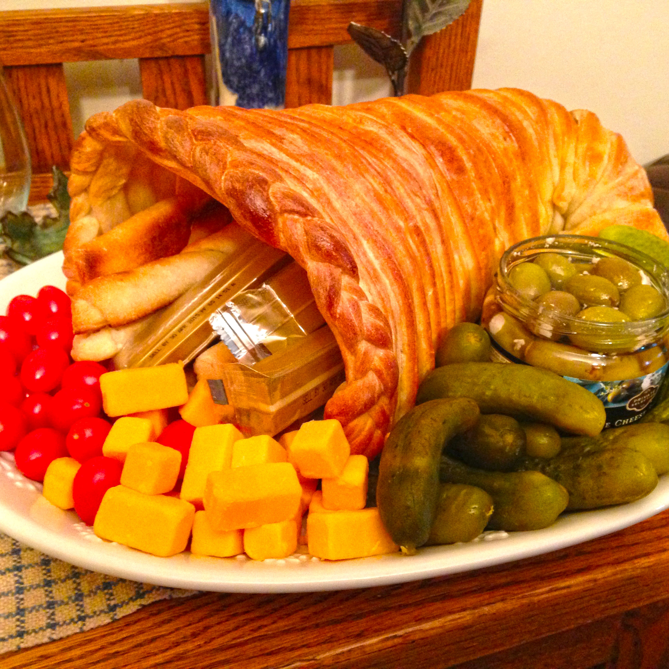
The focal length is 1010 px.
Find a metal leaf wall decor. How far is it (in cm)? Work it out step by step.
Location: (383, 52)
Edges: (352, 22), (403, 87)
Apparent size = √((403 − 352)² + (87 − 22)²) = 83 px
Actual size ≈ 6.8 cm
Depth = focal length × actual size ÷ apparent size = 1010 × 6.8 ÷ 83 = 82.7 cm
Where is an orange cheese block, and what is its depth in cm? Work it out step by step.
Location: (145, 520)
Edges: (98, 511), (189, 530)
Apparent size = √((189 − 98)² + (530 − 511)²) = 93 px
Actual size ≈ 4.0 cm
Depth = focal length × actual size ÷ apparent size = 1010 × 4.0 ÷ 93 = 43.4 cm
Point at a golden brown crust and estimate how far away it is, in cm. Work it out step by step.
Location: (395, 210)
Edges: (81, 194), (659, 222)
Apparent size = √((659 − 81)² + (222 − 194)²) = 579 px
Actual size ≈ 29.8 cm
Depth = focal length × actual size ÷ apparent size = 1010 × 29.8 ÷ 579 = 52.0 cm
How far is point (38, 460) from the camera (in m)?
0.479
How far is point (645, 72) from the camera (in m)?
1.115
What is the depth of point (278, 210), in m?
0.457
